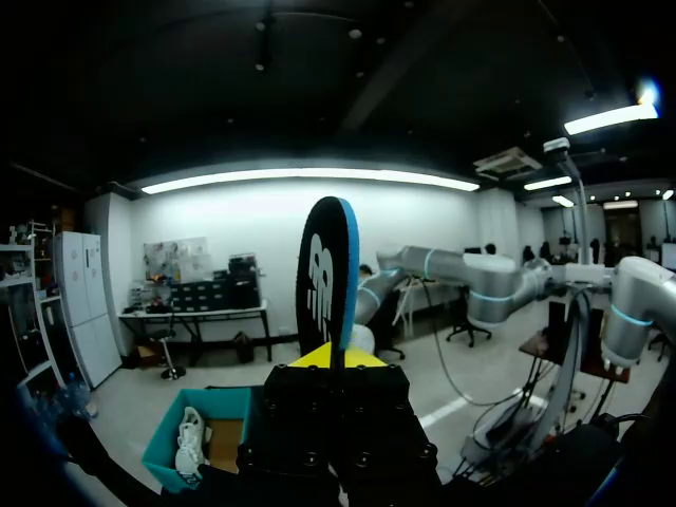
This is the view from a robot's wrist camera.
Question: Need to know if pixel (448, 180) is further from the camera than pixel (341, 141). Yes or no?
Answer: Yes

Question: Where along the depth axis is pixel (281, 138), counting from the camera? Roughly is fine.
Answer: Roughly 2.8m from the viewpoint.

Question: Tell me how far into the scene pixel (473, 333) sits, measured from the camera. Roughly is fine.
Answer: 2.7m.

Question: Find the distance between pixel (220, 171) and the camera. Roughly is fine.
Answer: The camera is 2.5m from pixel (220, 171).

Question: How far back from the lens is pixel (311, 181)? Roughly is fine.
Answer: It's roughly 3.3m from the lens.

